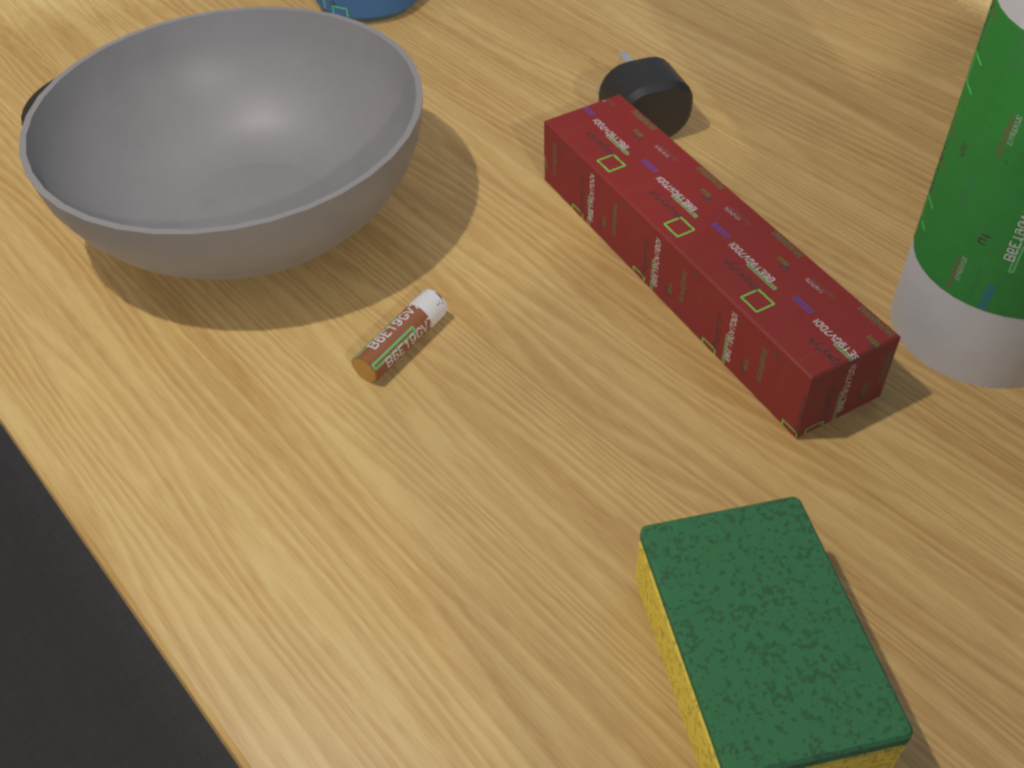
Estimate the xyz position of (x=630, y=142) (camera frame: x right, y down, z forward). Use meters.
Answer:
(0.056, -0.115, 0.494)

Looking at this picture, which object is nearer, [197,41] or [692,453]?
[692,453]

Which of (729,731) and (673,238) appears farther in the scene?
(673,238)

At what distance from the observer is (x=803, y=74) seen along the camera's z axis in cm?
59.6

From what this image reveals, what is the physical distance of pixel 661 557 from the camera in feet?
1.130

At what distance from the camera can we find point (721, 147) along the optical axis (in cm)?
55.1

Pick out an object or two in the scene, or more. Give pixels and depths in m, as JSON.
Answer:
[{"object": "box", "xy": [719, 266], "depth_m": 0.434}, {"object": "battery", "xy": [399, 336], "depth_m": 0.446}]

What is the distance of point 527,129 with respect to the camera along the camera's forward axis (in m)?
0.568

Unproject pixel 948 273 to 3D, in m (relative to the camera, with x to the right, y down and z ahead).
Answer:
(0.172, -0.044, 0.409)

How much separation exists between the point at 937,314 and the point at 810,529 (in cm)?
13.0

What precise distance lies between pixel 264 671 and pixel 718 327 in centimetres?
22.6

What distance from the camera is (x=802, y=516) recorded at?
354mm

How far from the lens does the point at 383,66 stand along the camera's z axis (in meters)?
0.524

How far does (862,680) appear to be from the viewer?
1.028 feet

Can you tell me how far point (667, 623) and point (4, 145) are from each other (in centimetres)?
45.7

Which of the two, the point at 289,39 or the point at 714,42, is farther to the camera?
the point at 714,42

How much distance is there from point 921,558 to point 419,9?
46.1 cm

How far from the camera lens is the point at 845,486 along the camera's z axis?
40.2 cm
